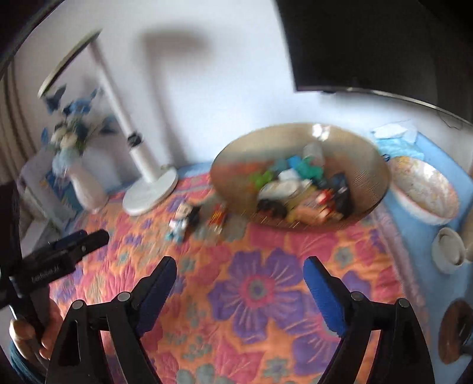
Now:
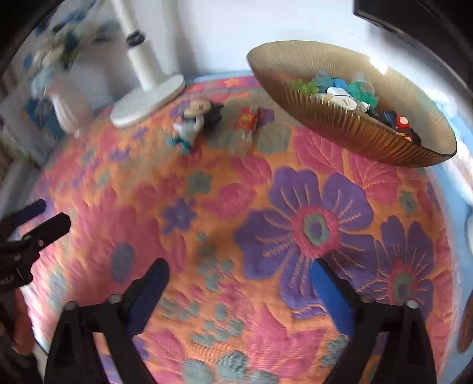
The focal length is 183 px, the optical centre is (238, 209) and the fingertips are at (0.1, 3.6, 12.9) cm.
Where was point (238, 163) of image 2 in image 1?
[210, 251]
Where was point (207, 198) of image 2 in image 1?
[192, 275]
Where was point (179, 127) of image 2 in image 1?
[173, 225]
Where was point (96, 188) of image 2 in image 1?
[119, 263]
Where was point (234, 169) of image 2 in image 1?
[208, 255]
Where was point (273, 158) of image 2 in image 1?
[234, 244]
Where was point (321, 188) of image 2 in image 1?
[264, 261]
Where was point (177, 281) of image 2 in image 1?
[175, 323]
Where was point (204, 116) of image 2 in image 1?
[188, 217]
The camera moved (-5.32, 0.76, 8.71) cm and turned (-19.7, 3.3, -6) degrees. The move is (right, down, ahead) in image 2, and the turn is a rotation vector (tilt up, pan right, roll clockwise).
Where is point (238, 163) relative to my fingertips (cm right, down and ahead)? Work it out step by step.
Match in image 1: (210, 251)
Lens distortion: small
With the camera's turn undone = (210, 251) rotated by (19.7, -3.3, 6) degrees = (199, 184)
Parallax in x = 199 - 238 = -39 px
Pixels from centre = 199 - 238 = -39 px
Depth = (focal length * move right - pixels from centre * move ahead) / parallax = (183 * (-5.32) - (-39) * 8.71) / (-39) = (-973.56 - (-339.69)) / (-39) = -633.87 / (-39) = 16.3 cm
Right of the camera = (x - centre x) * depth / focal length = (238 - 238) * 16.3 / 183 = 0.0 cm
Down from the camera = (y - centre y) * depth / focal length = (163 - 209) * 16.3 / 183 = -4.1 cm
From the fingertips = (right, down, depth) - fingertips = (0.0, -4.1, 16.3) - (0.1, 3.6, 12.9) = (-0.1, -7.7, 3.4) cm
Is that point where the fingertips would close? no
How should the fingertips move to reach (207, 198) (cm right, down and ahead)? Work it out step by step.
Match in image 1: (192, 275)
Lens distortion: too large to triangulate
Depth by eye ≈ 14.9 cm
Right of the camera = (x - centre x) * depth / focal length = (207 - 238) * 14.9 / 183 = -2.5 cm
Down from the camera = (y - centre y) * depth / focal length = (198 - 209) * 14.9 / 183 = -0.9 cm
From the fingertips = (right, down, depth) - fingertips = (-2.5, -0.9, 14.9) - (0.1, 3.6, 12.9) = (-2.6, -4.5, 2.0) cm
Is that point where the fingertips would close? no
